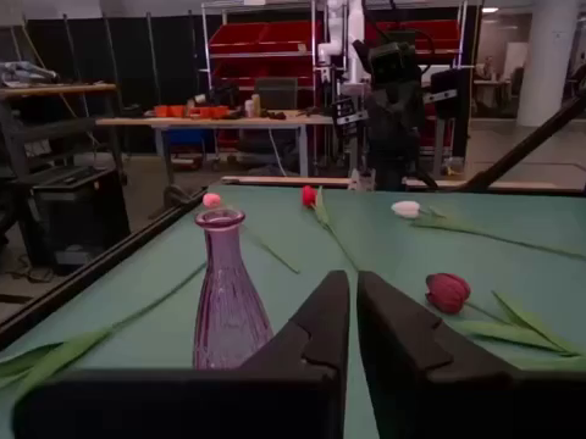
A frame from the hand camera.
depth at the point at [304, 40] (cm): 386
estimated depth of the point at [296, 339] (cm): 7
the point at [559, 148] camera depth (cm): 444
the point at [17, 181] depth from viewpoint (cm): 229
